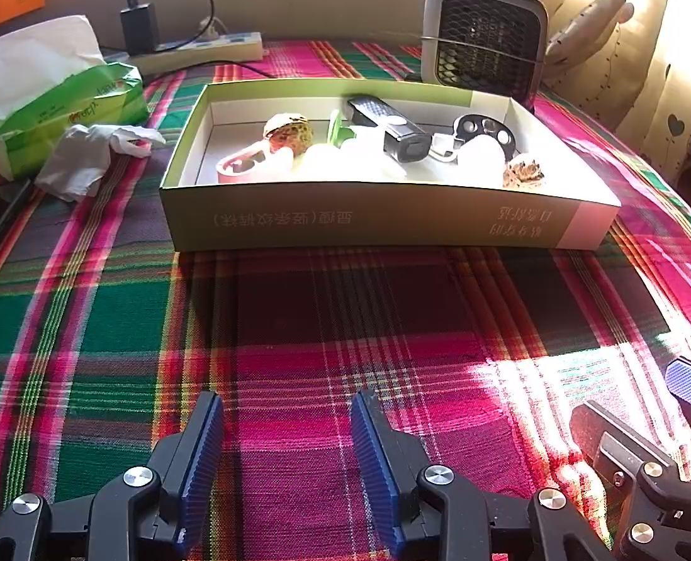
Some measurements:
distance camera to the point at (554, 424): 12.8 centimetres
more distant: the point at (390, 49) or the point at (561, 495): the point at (390, 49)
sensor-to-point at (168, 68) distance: 38.2 centimetres
